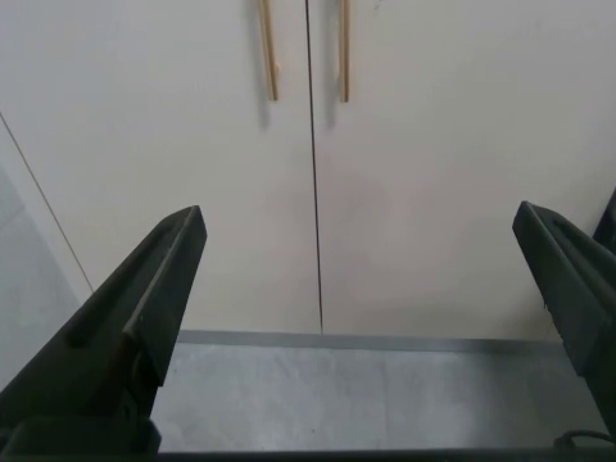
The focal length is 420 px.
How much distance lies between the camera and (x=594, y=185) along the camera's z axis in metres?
0.535

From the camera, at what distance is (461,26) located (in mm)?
437

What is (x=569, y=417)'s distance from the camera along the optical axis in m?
0.727

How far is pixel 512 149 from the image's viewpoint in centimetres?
51.7

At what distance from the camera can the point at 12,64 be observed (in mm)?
515

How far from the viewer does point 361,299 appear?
27.86 inches

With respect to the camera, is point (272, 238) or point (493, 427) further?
point (493, 427)

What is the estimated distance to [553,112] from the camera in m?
0.482

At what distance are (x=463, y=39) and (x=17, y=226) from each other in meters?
0.650

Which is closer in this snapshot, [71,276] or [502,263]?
[502,263]

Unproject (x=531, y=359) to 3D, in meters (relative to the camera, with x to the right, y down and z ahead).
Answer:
(0.454, 0.261, 0.815)

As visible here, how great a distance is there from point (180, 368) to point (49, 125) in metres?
0.513

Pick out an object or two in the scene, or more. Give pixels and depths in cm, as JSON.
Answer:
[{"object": "cabinet doors", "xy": [436, 167], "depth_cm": 54.2}]

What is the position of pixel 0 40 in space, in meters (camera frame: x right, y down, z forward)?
(-0.352, -0.219, 0.500)

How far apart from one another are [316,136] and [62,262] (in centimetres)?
48.2

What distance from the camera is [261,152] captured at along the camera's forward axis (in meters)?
0.554

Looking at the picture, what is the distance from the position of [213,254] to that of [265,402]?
31.6 cm

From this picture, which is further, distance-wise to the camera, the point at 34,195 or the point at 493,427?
the point at 493,427
